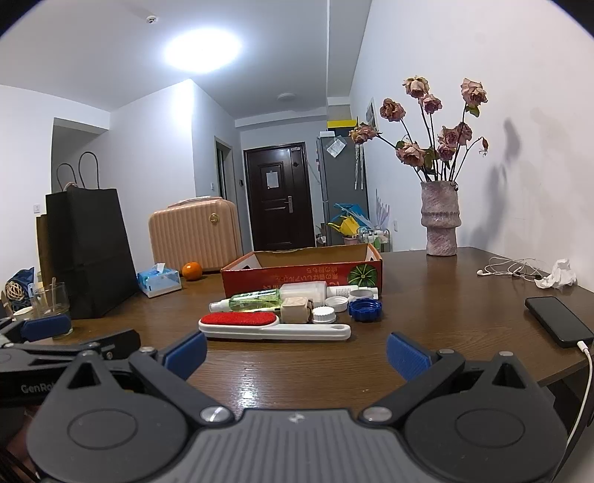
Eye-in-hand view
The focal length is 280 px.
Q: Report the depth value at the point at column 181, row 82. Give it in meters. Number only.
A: 2.580
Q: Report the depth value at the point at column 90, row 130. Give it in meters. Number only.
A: 2.531
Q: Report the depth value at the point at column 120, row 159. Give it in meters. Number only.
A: 2.808
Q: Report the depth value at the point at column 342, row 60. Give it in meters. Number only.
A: 2.376
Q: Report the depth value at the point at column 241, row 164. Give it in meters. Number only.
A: 4.728
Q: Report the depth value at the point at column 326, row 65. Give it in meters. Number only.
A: 2.518
